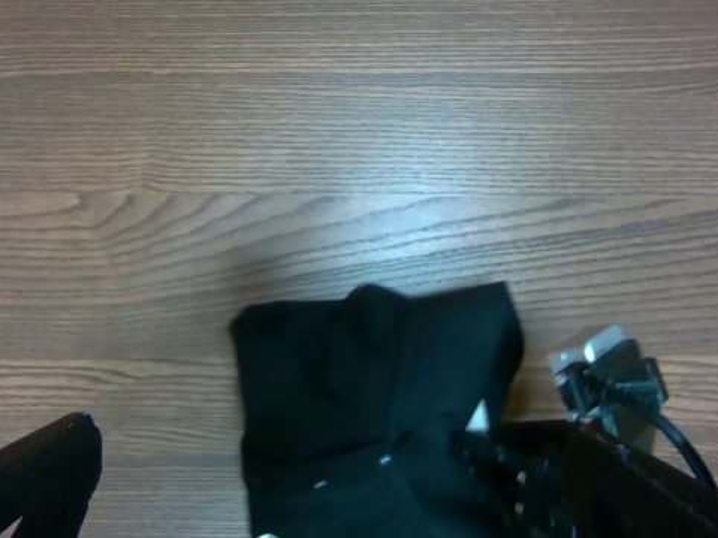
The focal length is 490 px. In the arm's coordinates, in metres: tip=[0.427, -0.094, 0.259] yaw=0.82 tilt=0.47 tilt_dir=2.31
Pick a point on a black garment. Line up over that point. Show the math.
Black garment: pixel (371, 366)
Where the gripper would land: (318, 322)
Error right in the image ~ 0.038 m
Error up in the image ~ -0.030 m
Image right, in the arm's axes = (cos(yaw), sin(yaw)) = (cos(0.82), sin(0.82)) = (0.682, 0.731)
Image up, in the arm's axes = (-sin(yaw), cos(yaw)) = (-0.731, 0.682)
Move = error right * image right + error up * image up = 0.038 * (0.682, 0.731) + (-0.030) * (-0.731, 0.682) = (0.048, 0.007) m
Goal = tip + move = (0.427, -0.094) + (0.048, 0.007) = (0.475, -0.087) m
Distance to move = sqrt(0.048**2 + 0.007**2) = 0.049 m
Lined up before moving (within 0.02 m)? 0.049 >= 0.02, so no
